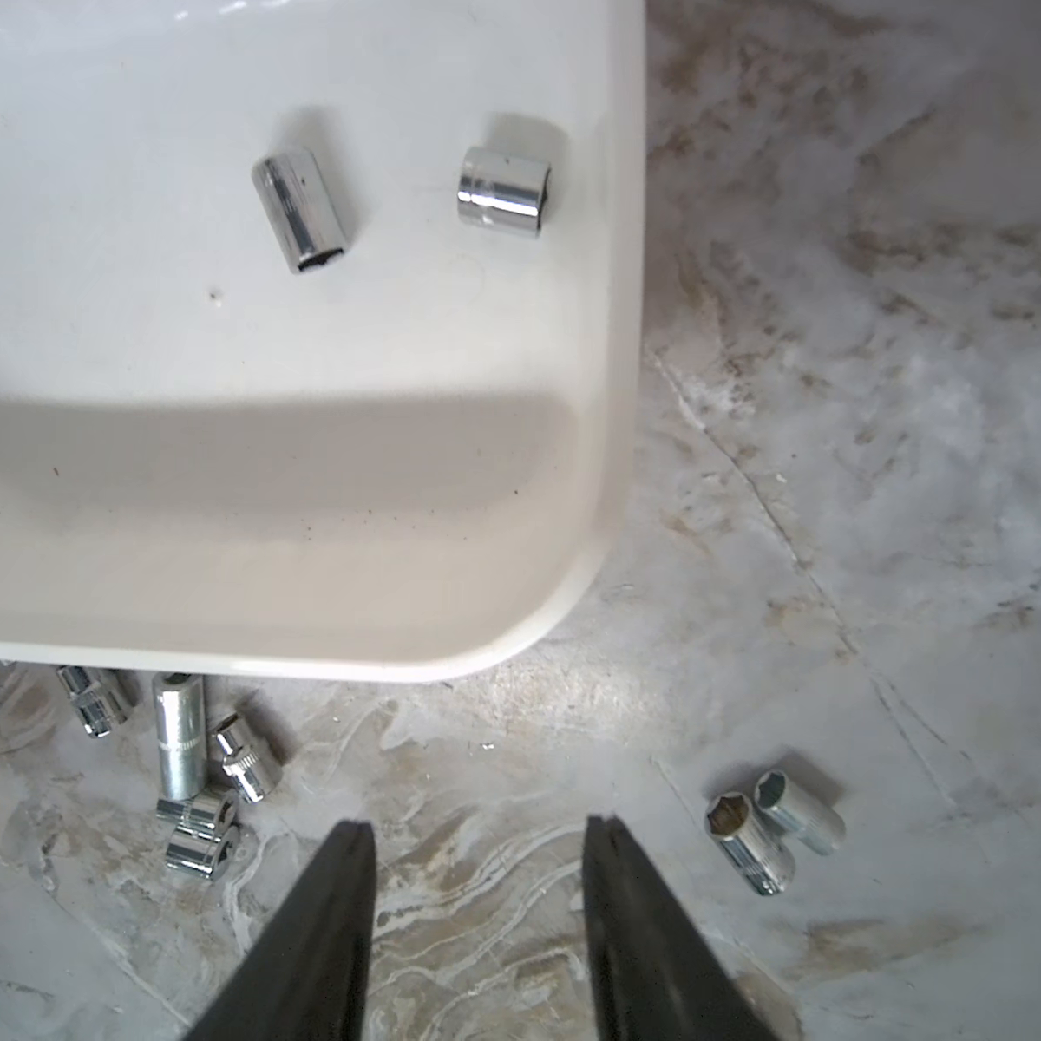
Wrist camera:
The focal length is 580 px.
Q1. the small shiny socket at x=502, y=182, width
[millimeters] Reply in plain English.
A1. The true width of the small shiny socket at x=502, y=182 is 23mm.

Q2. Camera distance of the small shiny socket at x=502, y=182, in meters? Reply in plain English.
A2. The small shiny socket at x=502, y=182 sits 0.145m from the camera.

